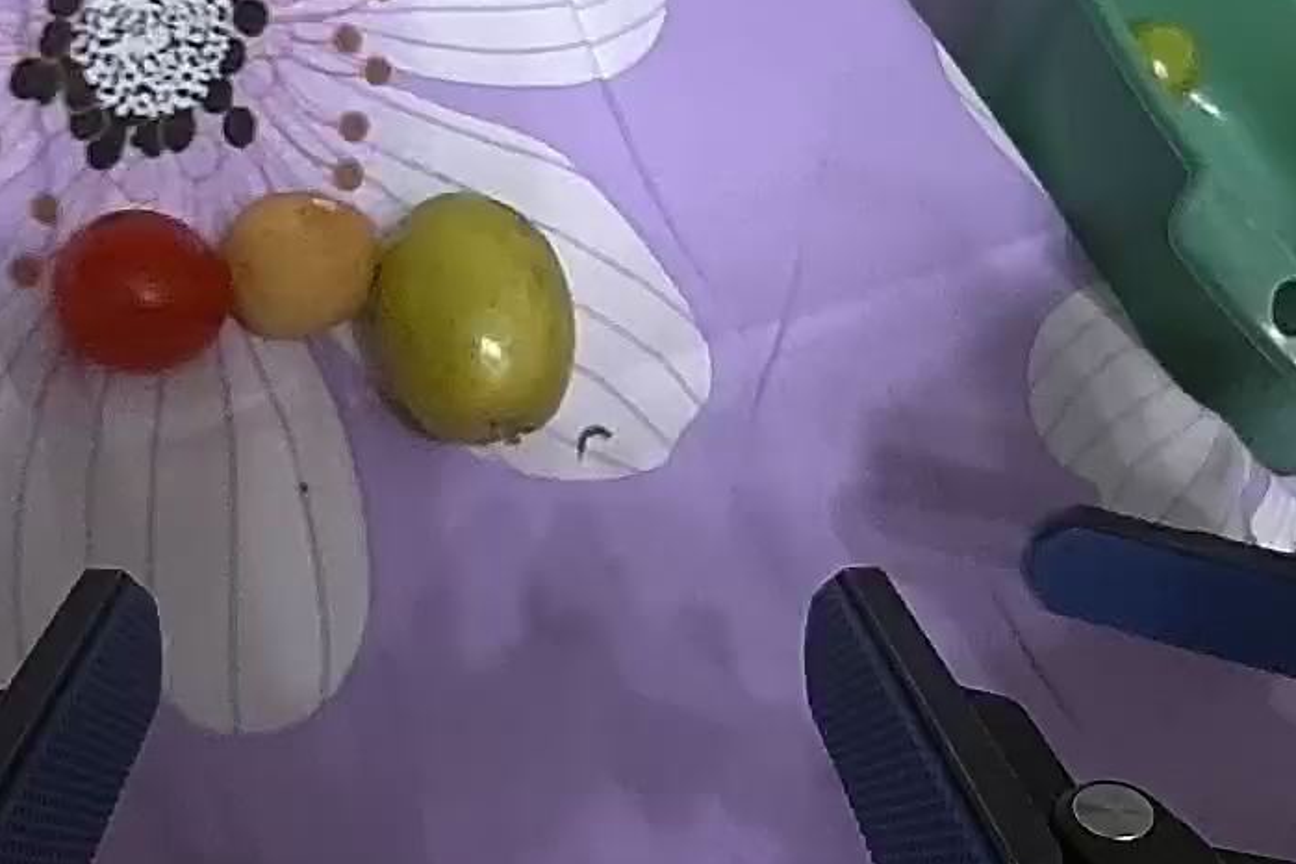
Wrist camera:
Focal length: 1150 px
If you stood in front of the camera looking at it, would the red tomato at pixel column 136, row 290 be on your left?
no
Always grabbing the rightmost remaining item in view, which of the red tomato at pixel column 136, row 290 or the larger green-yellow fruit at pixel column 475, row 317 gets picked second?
the red tomato
